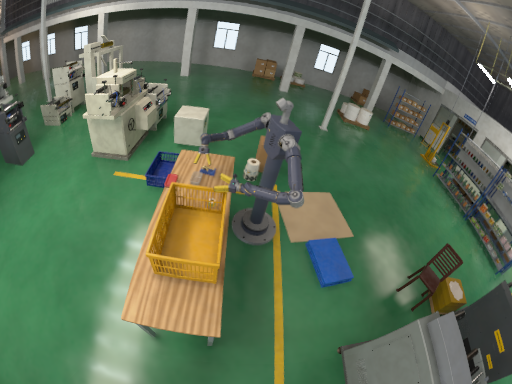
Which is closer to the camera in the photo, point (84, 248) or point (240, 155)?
point (84, 248)

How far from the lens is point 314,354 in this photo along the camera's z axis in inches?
63.25

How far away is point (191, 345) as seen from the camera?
1.499 m

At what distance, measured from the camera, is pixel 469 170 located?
4.075m

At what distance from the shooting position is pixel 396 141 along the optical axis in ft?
22.233

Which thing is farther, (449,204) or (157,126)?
(449,204)

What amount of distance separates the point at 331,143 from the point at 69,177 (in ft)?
17.598

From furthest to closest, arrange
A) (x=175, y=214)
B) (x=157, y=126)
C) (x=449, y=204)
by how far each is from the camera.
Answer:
(x=449, y=204) → (x=157, y=126) → (x=175, y=214)

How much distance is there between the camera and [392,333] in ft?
3.515

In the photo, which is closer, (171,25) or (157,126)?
(157,126)

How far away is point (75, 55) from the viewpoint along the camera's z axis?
25.224 feet

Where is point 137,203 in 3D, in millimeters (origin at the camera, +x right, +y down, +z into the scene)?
(-1499, 146, 2500)

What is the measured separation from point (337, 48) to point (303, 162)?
853.9 centimetres

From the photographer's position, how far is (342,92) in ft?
33.544

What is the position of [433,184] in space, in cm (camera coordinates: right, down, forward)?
(521.6, -22.0, 497.8)

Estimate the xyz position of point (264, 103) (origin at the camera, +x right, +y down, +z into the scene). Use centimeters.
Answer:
(25.0, -260.0, 609.4)

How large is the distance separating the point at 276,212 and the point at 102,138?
289.3 cm

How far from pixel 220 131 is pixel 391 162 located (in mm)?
4505

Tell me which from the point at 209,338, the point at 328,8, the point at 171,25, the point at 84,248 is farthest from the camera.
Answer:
the point at 171,25

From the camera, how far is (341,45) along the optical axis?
8.513m

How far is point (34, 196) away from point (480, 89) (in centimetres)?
1716.6

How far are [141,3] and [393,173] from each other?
31.864 ft

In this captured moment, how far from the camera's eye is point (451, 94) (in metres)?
6.544
